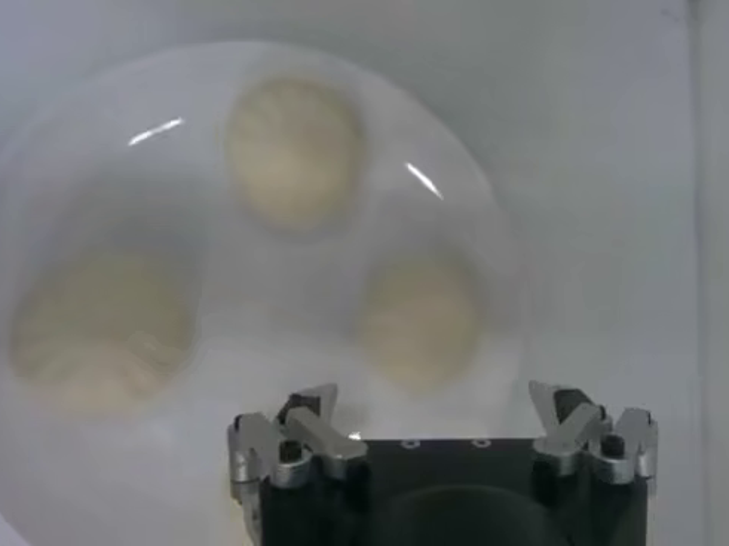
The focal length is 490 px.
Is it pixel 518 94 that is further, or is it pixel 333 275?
pixel 518 94

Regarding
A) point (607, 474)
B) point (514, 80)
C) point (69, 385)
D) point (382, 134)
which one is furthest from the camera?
point (514, 80)

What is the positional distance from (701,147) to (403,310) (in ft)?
0.98

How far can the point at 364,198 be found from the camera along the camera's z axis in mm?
315

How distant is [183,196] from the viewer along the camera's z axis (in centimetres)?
29.0

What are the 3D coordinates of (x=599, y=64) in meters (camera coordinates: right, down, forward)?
(0.185, -0.164, 0.370)

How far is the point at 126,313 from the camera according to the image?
28.3 cm

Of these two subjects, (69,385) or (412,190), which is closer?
(69,385)

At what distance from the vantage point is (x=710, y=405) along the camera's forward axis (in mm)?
378

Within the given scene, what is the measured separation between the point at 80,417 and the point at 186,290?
8.6 cm

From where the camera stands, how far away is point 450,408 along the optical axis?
1.058 feet

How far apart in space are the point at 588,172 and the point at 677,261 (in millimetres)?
110

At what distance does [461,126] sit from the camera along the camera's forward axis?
34.0 centimetres

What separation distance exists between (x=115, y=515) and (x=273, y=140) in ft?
0.75

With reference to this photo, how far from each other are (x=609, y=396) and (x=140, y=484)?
12.71 inches

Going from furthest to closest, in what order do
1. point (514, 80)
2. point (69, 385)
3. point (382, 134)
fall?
1. point (514, 80)
2. point (382, 134)
3. point (69, 385)

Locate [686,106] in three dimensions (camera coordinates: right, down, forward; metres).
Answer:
(0.272, -0.141, 0.388)

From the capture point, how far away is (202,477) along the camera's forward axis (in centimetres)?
28.7

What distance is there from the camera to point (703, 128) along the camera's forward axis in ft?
1.27

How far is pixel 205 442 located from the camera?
28.9 cm

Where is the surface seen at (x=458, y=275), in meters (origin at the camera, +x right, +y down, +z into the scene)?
(0.063, 0.002, 0.326)

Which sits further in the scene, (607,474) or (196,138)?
(196,138)
